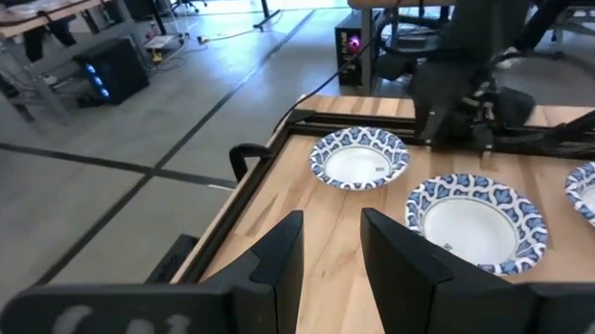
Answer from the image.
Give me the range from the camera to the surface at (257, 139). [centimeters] ~227.6 centimeters
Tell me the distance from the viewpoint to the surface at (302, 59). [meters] ~3.274 meters
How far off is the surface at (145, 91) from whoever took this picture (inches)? ~128.9 inches
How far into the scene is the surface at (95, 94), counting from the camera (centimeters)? ~314.1 centimeters
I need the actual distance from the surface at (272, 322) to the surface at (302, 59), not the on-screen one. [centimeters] ~342.1 centimeters
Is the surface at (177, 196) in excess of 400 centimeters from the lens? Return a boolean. false
